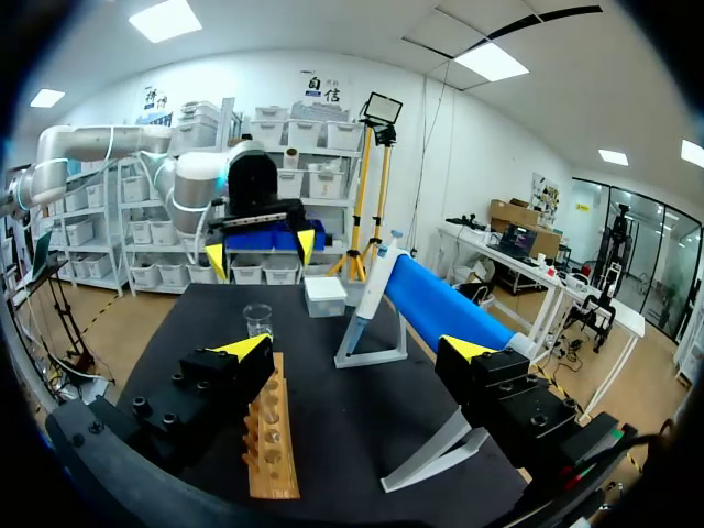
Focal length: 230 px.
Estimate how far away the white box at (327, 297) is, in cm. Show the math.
Physical size ≈ 11.3 cm
Edges: (305, 297), (347, 297)
Apparent size = 347 - 305 = 42 px
Distance = focal length · physical size / apparent size = 230 · 11.3 / 42 = 61.9 cm
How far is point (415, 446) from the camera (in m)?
0.273
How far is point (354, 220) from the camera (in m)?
1.855
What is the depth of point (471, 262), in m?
3.061
